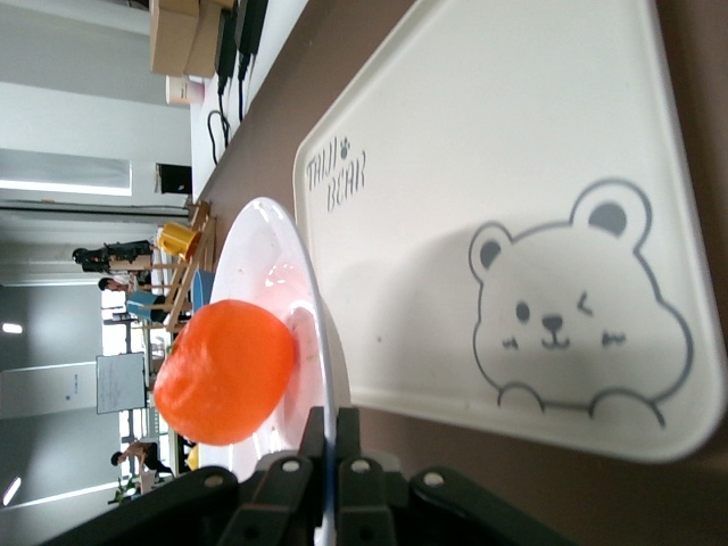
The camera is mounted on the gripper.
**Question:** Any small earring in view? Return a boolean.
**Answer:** False

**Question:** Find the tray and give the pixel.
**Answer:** (501, 192)

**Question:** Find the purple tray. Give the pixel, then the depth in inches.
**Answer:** Purple tray not found

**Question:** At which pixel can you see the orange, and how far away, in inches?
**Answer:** (223, 371), 8.4 in

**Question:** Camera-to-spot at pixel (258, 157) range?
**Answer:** 26.4 in

